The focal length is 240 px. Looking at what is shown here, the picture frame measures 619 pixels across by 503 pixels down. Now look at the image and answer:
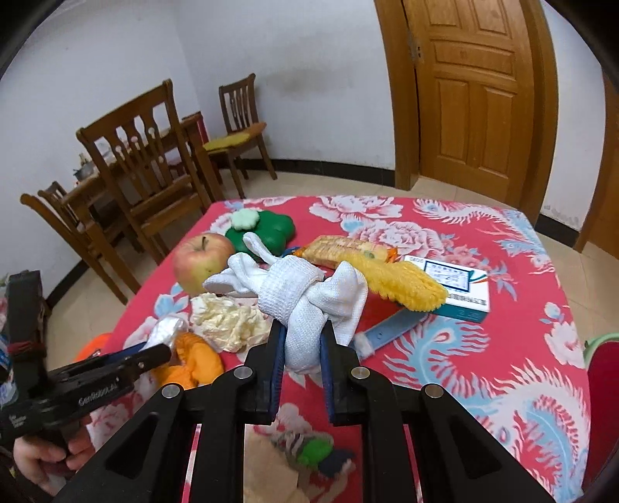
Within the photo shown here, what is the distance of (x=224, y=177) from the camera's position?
2231 mm

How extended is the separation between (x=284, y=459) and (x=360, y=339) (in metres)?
0.108

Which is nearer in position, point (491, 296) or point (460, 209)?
point (491, 296)

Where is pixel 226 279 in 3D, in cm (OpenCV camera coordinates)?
(-4.3, 0.8, 13.1)

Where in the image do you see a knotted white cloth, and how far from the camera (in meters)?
(294, 290), 0.118 meters

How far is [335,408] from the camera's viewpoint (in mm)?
65

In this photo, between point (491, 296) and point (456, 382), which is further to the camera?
point (491, 296)

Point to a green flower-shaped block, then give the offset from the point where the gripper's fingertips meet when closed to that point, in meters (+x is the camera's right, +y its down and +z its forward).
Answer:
(267,232), offset (-0.044, -0.075, 0.155)

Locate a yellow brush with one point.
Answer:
(402, 284)

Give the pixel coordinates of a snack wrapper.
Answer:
(344, 250)

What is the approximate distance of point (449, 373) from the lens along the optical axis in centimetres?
14.5

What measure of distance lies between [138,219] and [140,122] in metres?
0.419

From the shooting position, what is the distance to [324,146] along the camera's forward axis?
1.577 m

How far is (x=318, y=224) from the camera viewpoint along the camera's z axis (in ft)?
1.051

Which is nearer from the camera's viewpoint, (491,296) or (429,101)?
(491,296)

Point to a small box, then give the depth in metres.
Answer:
[460,290], 0.175 metres

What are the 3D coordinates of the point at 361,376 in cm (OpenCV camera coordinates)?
(1.9, 3.8, 7.3)

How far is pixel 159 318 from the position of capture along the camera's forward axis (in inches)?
9.85

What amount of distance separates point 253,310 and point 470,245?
252mm

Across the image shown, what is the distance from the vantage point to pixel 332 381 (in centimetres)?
7.5

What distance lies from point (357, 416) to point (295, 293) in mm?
67

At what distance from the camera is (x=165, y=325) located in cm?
19.5
